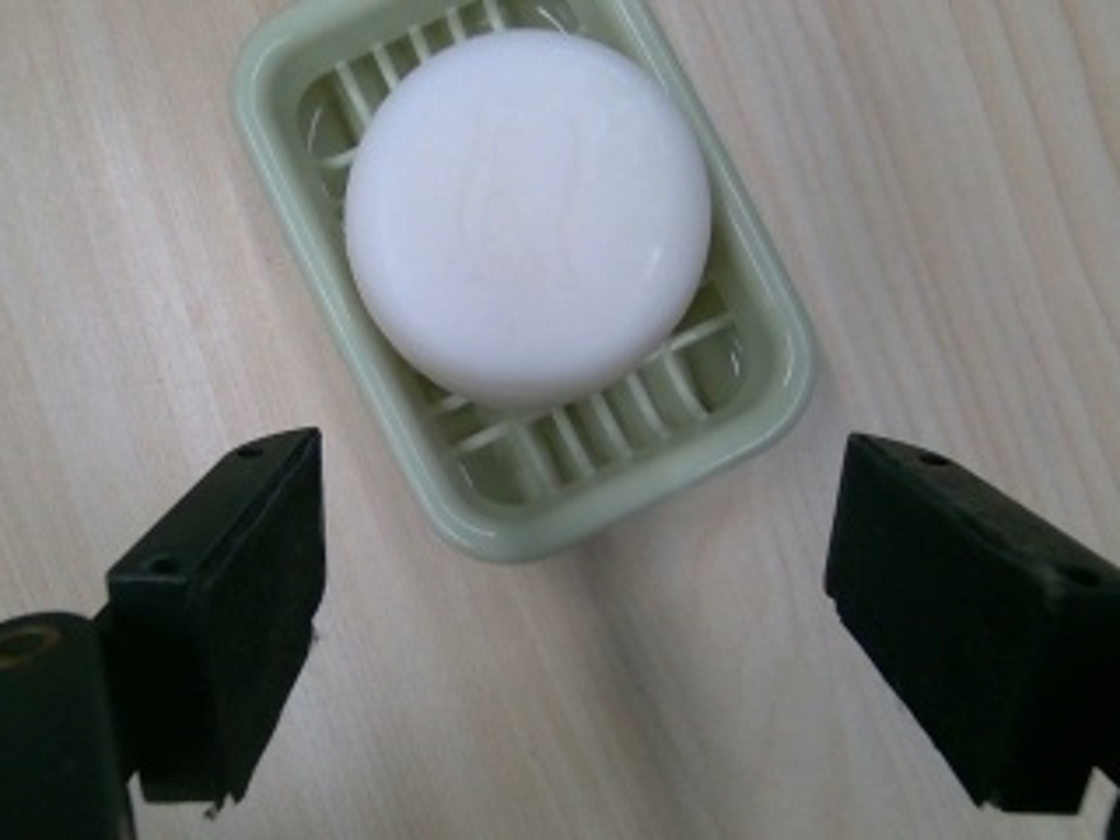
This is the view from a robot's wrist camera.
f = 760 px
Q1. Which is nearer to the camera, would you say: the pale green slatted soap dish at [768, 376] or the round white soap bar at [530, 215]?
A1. round white soap bar

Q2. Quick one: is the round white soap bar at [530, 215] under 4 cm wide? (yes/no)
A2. No

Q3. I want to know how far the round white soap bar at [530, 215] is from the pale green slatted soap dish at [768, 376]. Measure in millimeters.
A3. 59

